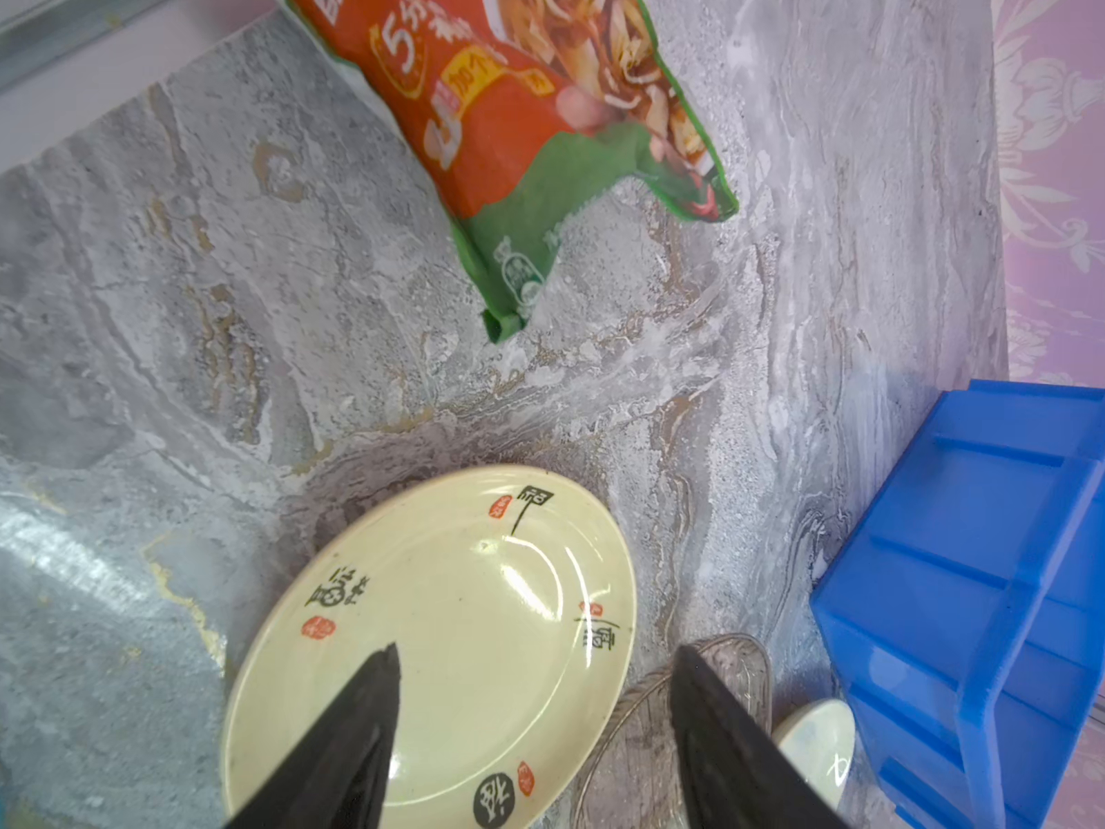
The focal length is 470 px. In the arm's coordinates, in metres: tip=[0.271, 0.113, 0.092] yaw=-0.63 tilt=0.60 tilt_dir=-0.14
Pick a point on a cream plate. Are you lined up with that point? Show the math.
Cream plate: pixel (482, 571)
Spot straight below the gripper: (418, 532)
Gap right in the image ~ 0.027 m
Gap up in the image ~ -0.025 m
Image right, in the arm's axes = (cos(yaw), sin(yaw)) = (cos(-0.63), sin(-0.63)) = (0.808, -0.589)
Image up, in the arm's axes = (-sin(yaw), cos(yaw)) = (0.589, 0.808)
Move = gap right * image right + gap up * image up = 0.027 * (0.808, -0.589) + (-0.025) * (0.589, 0.808) = (0.007, -0.036) m
Goal = tip + move = (0.271, 0.113) + (0.007, -0.036) = (0.278, 0.077) m
Length of the move = sqrt(0.007**2 + (-0.036)**2) = 0.037 m
Lined up (within 0.02 m)? 0.037 >= 0.02, so no
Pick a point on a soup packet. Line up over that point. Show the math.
Soup packet: pixel (533, 101)
Spot straight below the gripper: (418, 532)
Gap right in the image ~ 0.012 m
Gap up in the image ~ 0.106 m
Image right, in the arm's axes = (cos(yaw), sin(yaw)) = (cos(-0.63), sin(-0.63)) = (0.808, -0.589)
Image up, in the arm's axes = (-sin(yaw), cos(yaw)) = (0.589, 0.808)
Move = gap right * image right + gap up * image up = 0.012 * (0.808, -0.589) + 0.106 * (0.589, 0.808) = (0.072, 0.079) m
Goal = tip + move = (0.271, 0.113) + (0.072, 0.079) = (0.343, 0.192) m
Length of the move = sqrt(0.072**2 + 0.079**2) = 0.107 m
Lined up already (within 0.02 m)? 0.107 >= 0.02, so no
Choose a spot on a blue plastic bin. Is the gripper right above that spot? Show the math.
Blue plastic bin: pixel (965, 591)
Spot straight below the gripper: (418, 532)
Gap right in the image ~ 0.300 m
Gap up in the image ~ -0.086 m
Image right, in the arm's axes = (cos(yaw), sin(yaw)) = (cos(-0.63), sin(-0.63)) = (0.808, -0.589)
Image up, in the arm's axes = (-sin(yaw), cos(yaw)) = (0.589, 0.808)
Move = gap right * image right + gap up * image up = 0.300 * (0.808, -0.589) + (-0.086) * (0.589, 0.808) = (0.192, -0.246) m
Goal = tip + move = (0.271, 0.113) + (0.192, -0.246) = (0.463, -0.133) m
Length of the move = sqrt(0.192**2 + (-0.246)**2) = 0.312 m
Lined up (within 0.02 m)? 0.312 >= 0.02, so no
